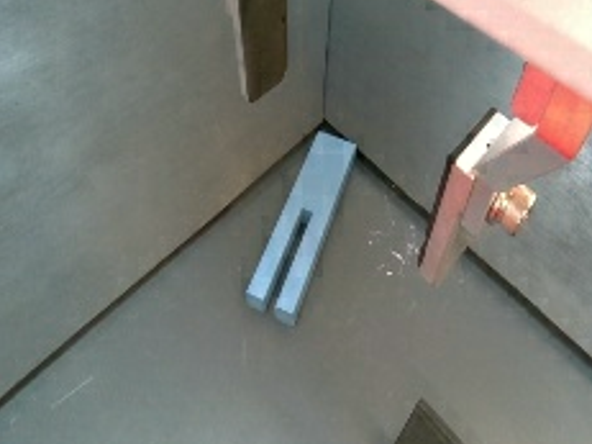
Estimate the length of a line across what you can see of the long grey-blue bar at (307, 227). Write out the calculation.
True size ≈ 4.2 cm
Opposite edges: (279, 215), (326, 236)
Apparent size = √((326 − 279)² + (236 − 215)²) = 51 px
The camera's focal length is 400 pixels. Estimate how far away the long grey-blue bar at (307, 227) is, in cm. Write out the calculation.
Depth = focal length × true size ÷ apparent size = 400 × 4.2 ÷ 51 = 32.9 cm
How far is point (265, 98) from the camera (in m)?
0.37
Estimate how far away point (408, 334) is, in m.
0.31
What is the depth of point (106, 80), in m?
0.30
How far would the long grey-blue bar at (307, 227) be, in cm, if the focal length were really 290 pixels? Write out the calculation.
Depth = focal length × true size ÷ apparent size = 290 × 4.2 ÷ 51 = 23.9 cm
